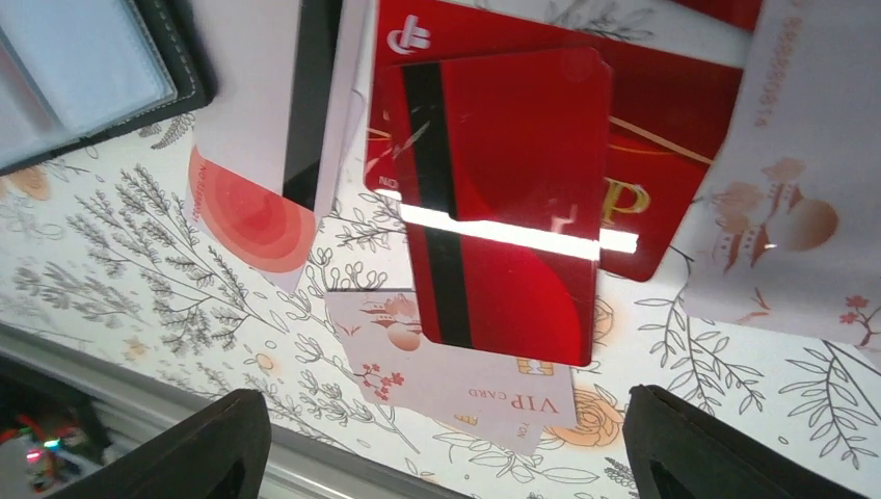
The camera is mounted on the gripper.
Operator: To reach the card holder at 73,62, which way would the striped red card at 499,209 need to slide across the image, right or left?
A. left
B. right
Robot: A
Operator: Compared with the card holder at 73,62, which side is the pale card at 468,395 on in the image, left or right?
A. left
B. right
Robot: B
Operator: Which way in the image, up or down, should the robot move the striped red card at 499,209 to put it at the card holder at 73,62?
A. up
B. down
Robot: A
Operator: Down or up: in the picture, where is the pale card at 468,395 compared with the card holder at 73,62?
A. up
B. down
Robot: B
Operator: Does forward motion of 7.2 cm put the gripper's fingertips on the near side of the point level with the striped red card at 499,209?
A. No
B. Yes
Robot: A
